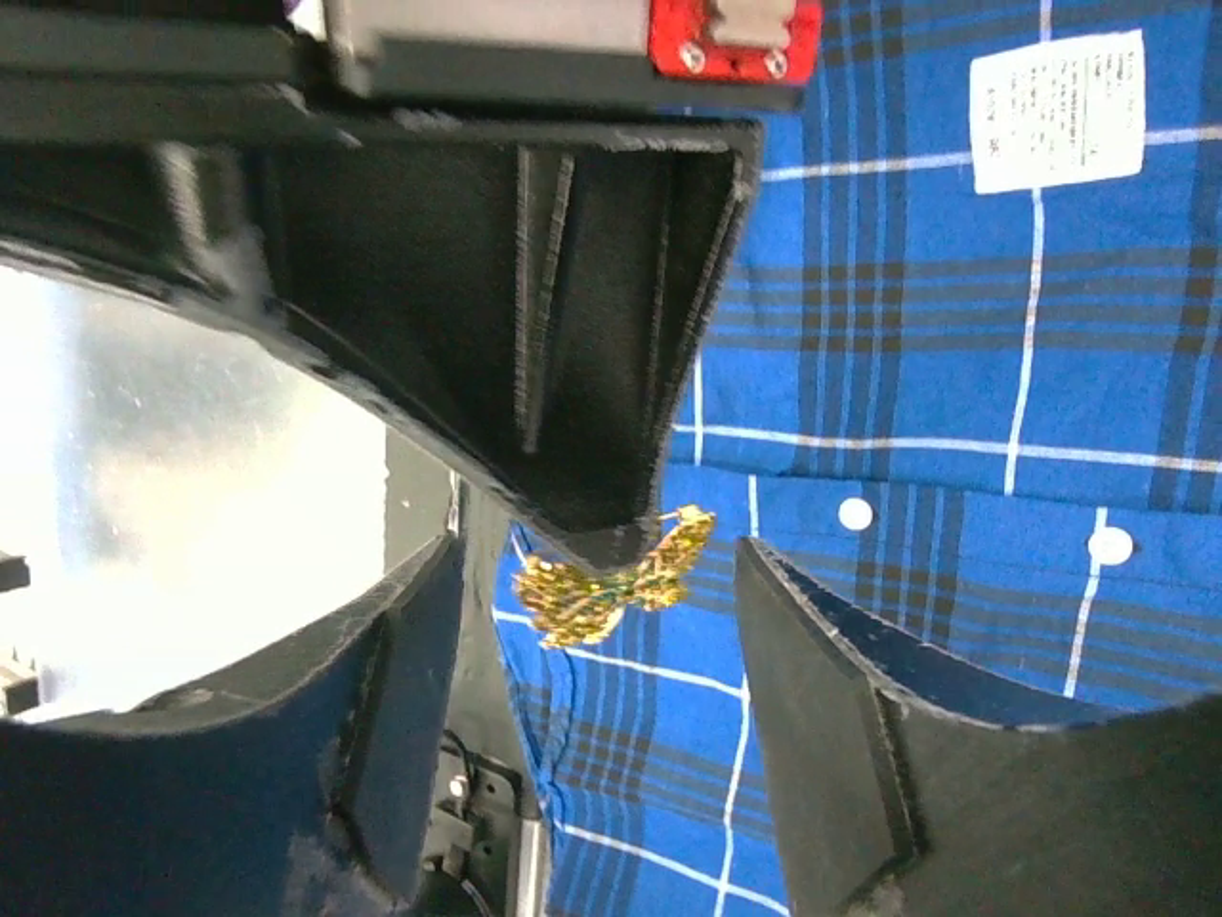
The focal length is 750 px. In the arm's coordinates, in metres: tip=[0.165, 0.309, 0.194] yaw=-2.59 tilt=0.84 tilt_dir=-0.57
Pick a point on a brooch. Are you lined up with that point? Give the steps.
Brooch: pixel (577, 608)
Where the gripper would land if lowered straight down: (597, 564)
Gap right in the image ≈ -0.004 m
Gap up in the image ≈ -0.008 m
Image right, in the arm's axes = (cos(yaw), sin(yaw)) = (cos(-2.59), sin(-2.59)) = (-0.852, -0.524)
Image up, in the arm's axes = (-sin(yaw), cos(yaw)) = (0.524, -0.852)
Move = gap right * image right + gap up * image up = -0.004 * (-0.852, -0.524) + (-0.008) * (0.524, -0.852) = (-0.001, 0.009) m
Target = tip + move = (0.165, 0.309) + (-0.001, 0.009) = (0.164, 0.318) m
Distance to move = sqrt((-0.001)^2 + 0.009^2) = 0.009 m
Lined up (within 0.02 m)? 0.009 < 0.02, so yes
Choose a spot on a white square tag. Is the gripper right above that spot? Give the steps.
White square tag: pixel (1054, 115)
Where the gripper would land if lowered straight down: (597, 564)
Gap right in the image ≈ 0.086 m
Gap up in the image ≈ 0.121 m
Image right, in the arm's axes = (cos(yaw), sin(yaw)) = (cos(-2.59), sin(-2.59)) = (-0.852, -0.524)
Image up, in the arm's axes = (-sin(yaw), cos(yaw)) = (0.524, -0.852)
Move = gap right * image right + gap up * image up = 0.086 * (-0.852, -0.524) + 0.121 * (0.524, -0.852) = (-0.010, -0.148) m
Target = tip + move = (0.165, 0.309) + (-0.010, -0.148) = (0.155, 0.161) m
Distance to move = sqrt((-0.010)^2 + (-0.148)^2) = 0.148 m
Lined up (within 0.02 m)? 0.148 >= 0.02, so no
